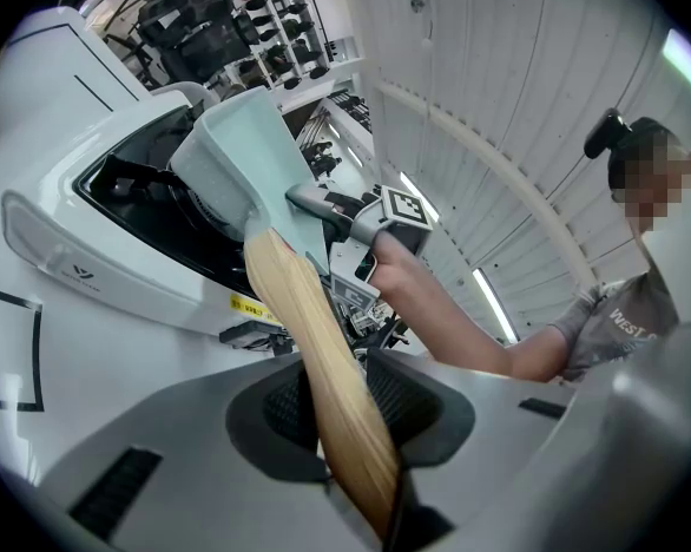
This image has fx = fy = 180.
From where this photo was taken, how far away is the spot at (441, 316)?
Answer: Approximately 200 millimetres.
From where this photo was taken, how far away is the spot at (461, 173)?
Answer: Approximately 2033 millimetres.
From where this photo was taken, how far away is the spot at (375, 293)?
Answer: Approximately 172 millimetres.
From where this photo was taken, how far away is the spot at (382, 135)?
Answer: Approximately 3273 millimetres.
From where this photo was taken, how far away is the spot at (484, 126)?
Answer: Approximately 1248 millimetres.
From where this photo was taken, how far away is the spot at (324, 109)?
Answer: Approximately 5037 millimetres.
